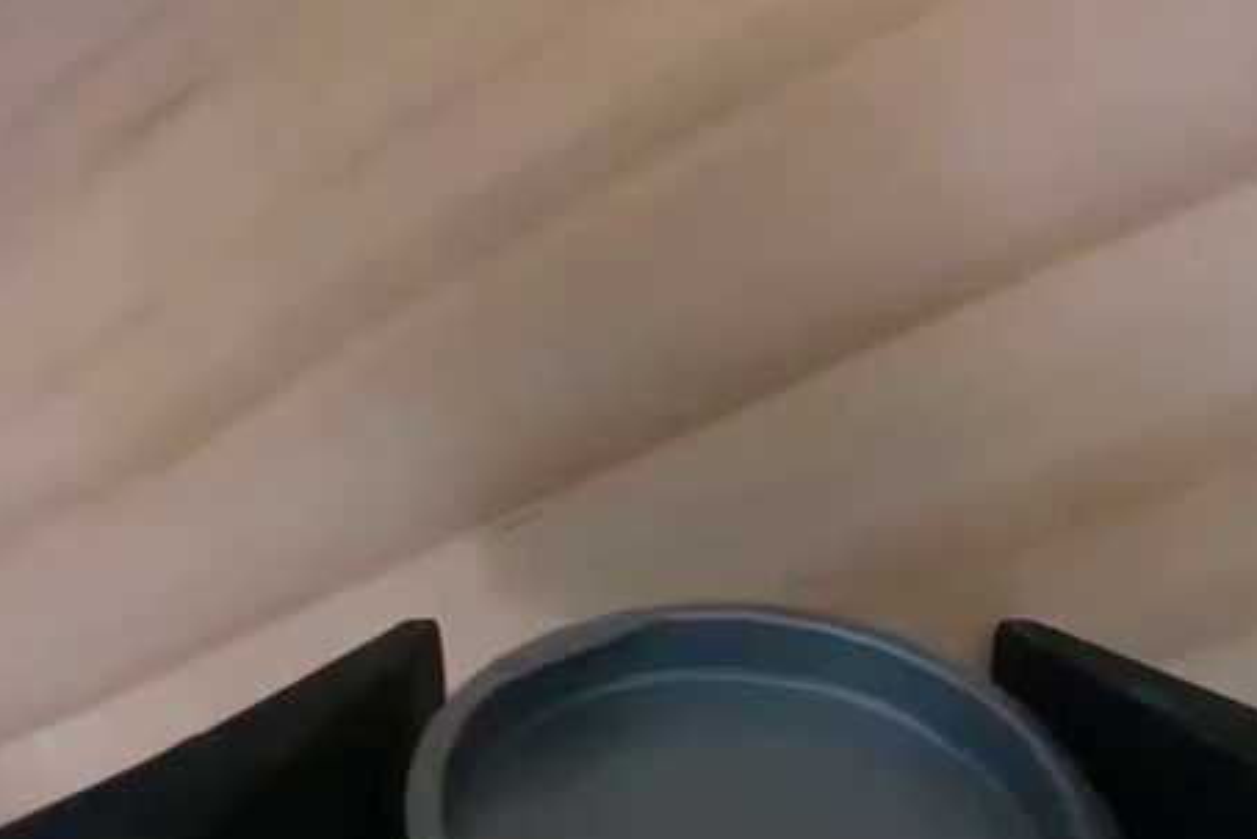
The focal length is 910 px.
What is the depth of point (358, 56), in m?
0.111
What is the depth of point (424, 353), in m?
0.122
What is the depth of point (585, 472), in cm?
12.3
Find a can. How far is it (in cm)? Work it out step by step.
Location: (737, 801)
Edges: (408, 798), (1095, 798)
Apparent span = 1095 - 408 = 687 px
Actual span ≈ 6.4 cm
Distance from the camera = focal length · actual span / apparent span = 910 · 6.4 / 687 = 8.5 cm
